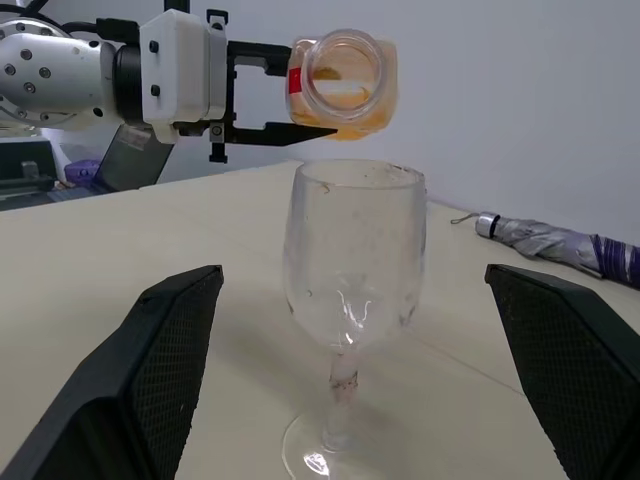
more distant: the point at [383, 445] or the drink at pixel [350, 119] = point at [383, 445]
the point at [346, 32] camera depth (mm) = 201
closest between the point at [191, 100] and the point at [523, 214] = point at [191, 100]
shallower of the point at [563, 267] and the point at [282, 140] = point at [282, 140]
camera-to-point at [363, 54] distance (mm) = 205
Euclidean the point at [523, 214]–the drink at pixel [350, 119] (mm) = 531
